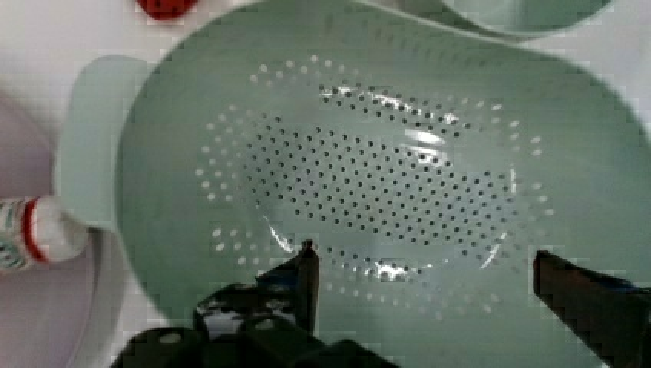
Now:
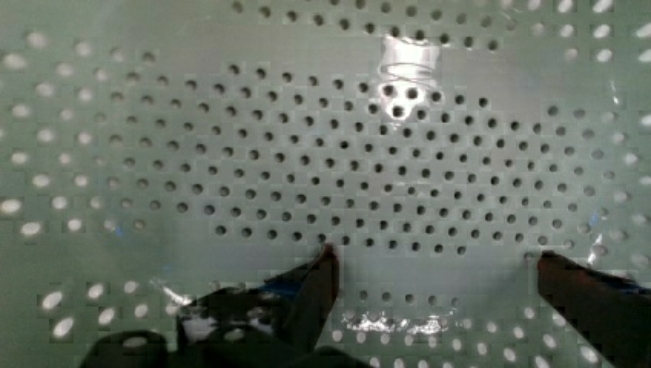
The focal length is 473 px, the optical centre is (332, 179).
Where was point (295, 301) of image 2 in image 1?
on the gripper
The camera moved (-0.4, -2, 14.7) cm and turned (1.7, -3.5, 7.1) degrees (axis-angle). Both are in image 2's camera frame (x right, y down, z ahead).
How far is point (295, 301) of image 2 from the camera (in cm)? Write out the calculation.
Same point in image 1: it moves with the camera, so can't triangulate
Estimated depth ≈ 11.8 cm
